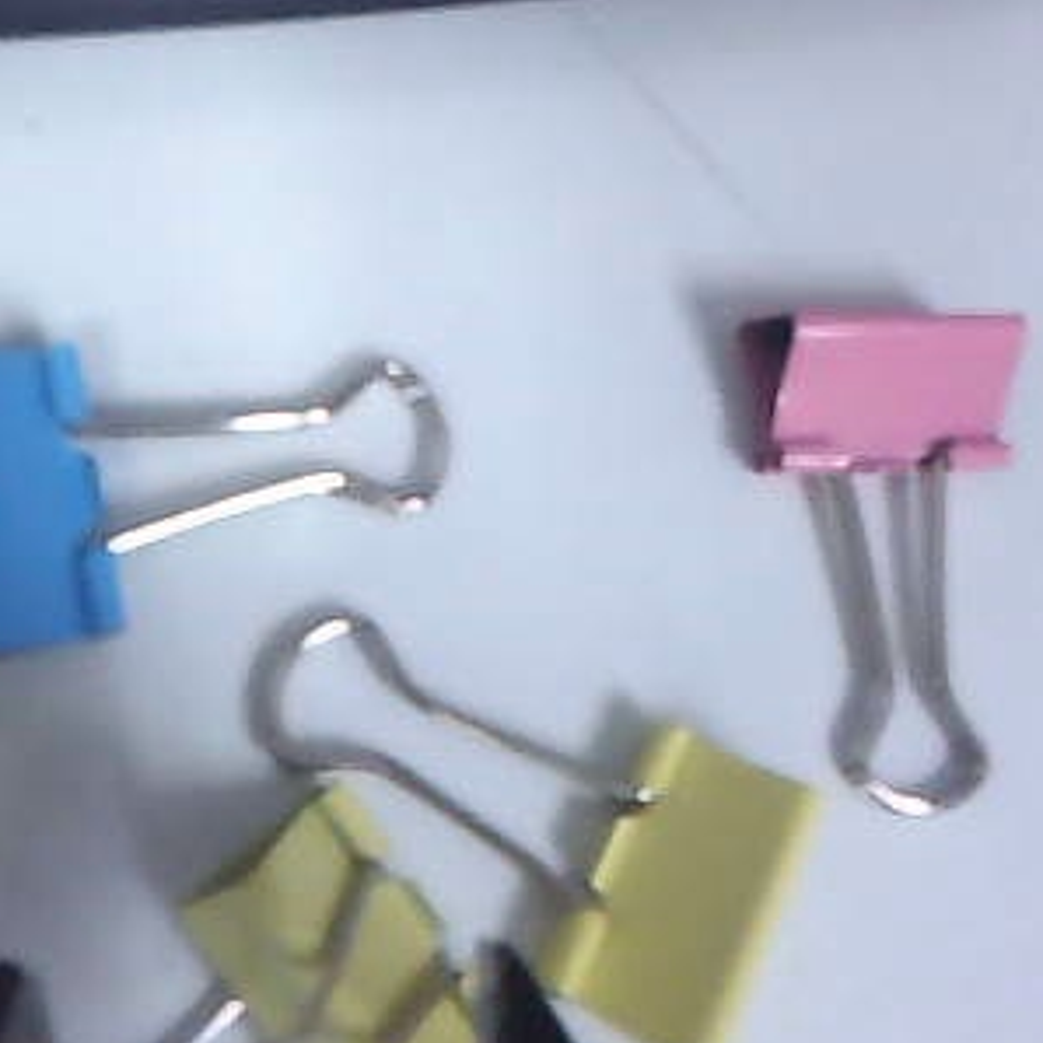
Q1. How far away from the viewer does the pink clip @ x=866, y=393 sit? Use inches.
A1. Around 6.1 inches.

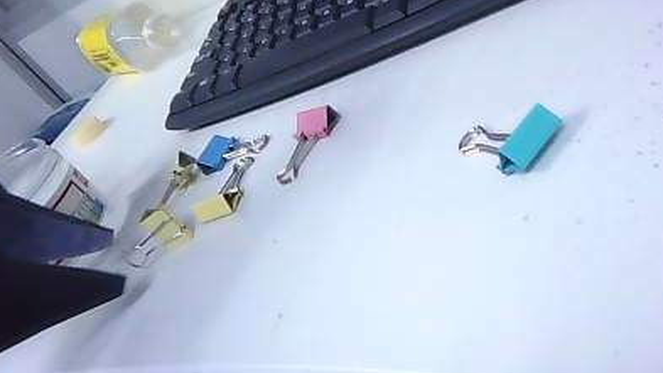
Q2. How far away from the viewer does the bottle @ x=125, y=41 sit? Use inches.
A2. Around 29.0 inches.

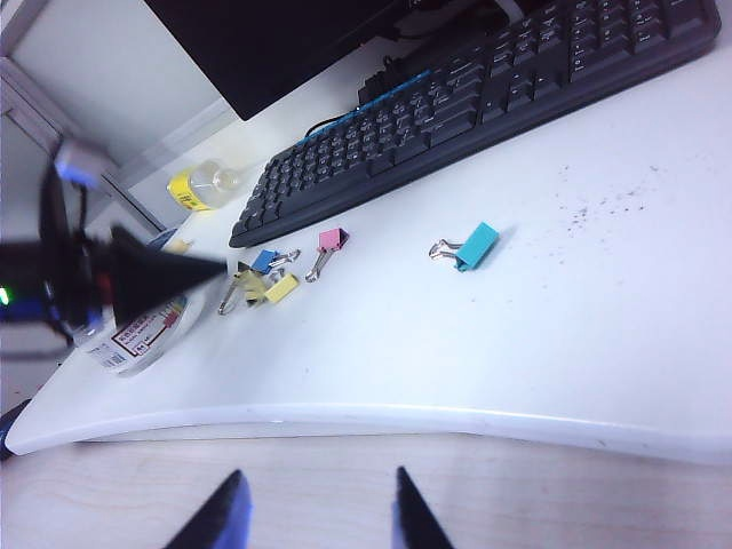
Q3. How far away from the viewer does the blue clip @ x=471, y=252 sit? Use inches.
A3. Around 11.0 inches.

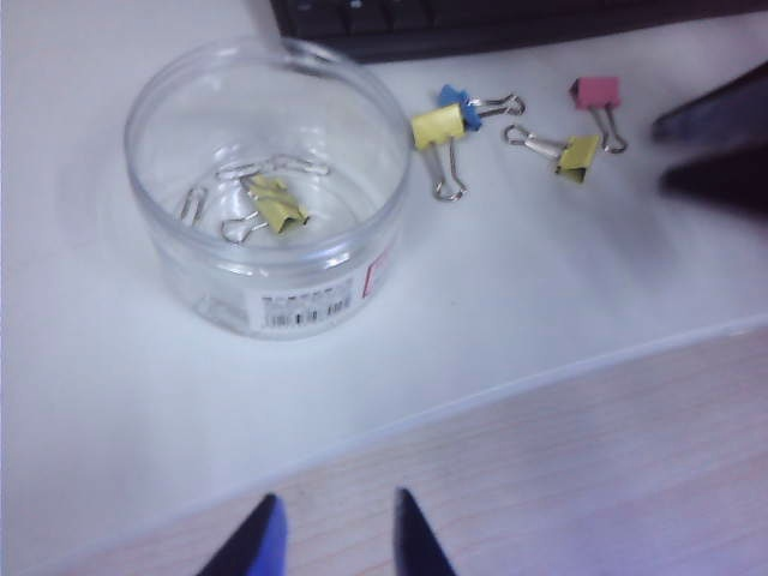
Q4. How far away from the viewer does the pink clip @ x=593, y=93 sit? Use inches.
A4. Around 12.4 inches.

